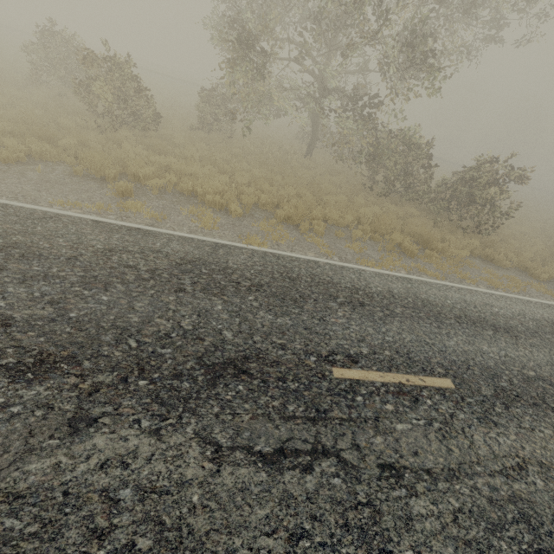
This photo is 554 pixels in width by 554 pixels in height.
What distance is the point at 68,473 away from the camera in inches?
101

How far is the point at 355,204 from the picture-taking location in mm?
11836

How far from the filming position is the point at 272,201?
1038cm

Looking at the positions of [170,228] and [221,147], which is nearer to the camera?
[170,228]

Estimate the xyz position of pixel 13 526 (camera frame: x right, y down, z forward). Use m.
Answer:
(-2.13, 2.01, 2.23)

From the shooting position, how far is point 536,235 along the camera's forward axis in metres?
17.7

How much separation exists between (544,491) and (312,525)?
3.32 metres

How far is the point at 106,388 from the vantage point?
3252 millimetres

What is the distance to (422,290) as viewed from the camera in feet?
24.3

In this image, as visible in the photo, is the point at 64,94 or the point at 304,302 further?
the point at 64,94

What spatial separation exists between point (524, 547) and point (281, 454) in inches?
112

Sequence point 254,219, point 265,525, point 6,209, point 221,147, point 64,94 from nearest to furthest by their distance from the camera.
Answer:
point 265,525, point 6,209, point 254,219, point 221,147, point 64,94

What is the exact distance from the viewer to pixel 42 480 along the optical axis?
2486 mm

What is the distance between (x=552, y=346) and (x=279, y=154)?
14472 mm

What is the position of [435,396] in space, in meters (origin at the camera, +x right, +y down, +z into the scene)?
(2.55, 1.91, 4.45)

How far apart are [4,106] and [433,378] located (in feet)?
57.9

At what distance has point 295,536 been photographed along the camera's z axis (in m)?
2.64

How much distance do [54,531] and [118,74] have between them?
13762mm

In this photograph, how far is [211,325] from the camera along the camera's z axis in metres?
4.44

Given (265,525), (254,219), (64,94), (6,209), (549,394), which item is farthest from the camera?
(64,94)

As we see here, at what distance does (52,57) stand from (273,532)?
817 inches

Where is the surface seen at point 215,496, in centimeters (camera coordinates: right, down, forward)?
(-60, 215, 272)

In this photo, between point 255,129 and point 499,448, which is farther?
point 255,129
